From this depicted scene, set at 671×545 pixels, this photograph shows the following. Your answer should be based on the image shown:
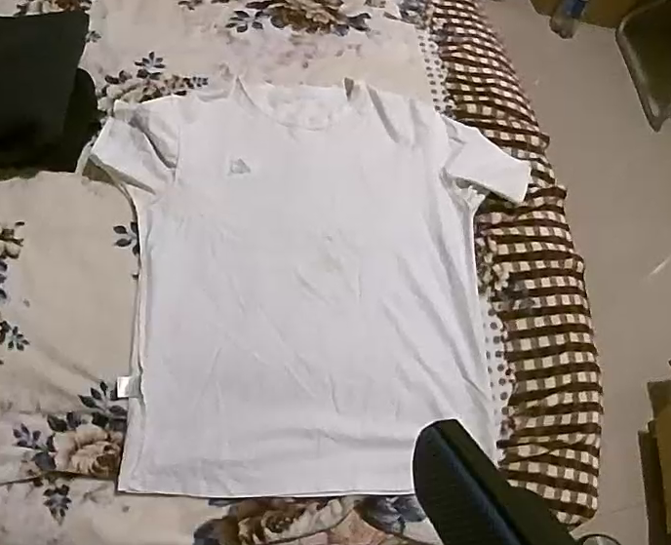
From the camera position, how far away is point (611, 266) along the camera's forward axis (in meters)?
1.50

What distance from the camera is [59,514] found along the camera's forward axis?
611 mm

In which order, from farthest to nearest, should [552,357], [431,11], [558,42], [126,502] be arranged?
[558,42], [431,11], [552,357], [126,502]

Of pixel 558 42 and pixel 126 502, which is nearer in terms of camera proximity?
pixel 126 502

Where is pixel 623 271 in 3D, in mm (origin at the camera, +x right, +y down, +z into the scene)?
(790, 6, 1499)

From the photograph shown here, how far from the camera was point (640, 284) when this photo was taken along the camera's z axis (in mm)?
1491

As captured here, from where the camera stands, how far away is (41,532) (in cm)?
60.0

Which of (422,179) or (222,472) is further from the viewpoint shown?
(422,179)

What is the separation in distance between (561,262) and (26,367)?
2.480ft

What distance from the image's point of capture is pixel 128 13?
951 mm

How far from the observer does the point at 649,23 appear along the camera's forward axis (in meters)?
1.85

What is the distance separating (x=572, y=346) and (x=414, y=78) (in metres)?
0.50

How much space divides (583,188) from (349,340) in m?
1.14

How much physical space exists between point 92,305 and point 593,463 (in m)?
0.71

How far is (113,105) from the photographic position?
84.4 centimetres

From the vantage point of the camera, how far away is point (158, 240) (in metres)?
0.76

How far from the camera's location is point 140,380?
68.1 centimetres

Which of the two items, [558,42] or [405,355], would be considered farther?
[558,42]

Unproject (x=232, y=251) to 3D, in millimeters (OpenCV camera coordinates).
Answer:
(-133, -28, 772)

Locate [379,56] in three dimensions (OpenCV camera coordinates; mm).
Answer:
(90, -367, 997)

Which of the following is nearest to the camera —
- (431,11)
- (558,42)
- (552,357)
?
(552,357)

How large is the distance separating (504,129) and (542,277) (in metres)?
0.27

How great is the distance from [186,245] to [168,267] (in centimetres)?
3.9
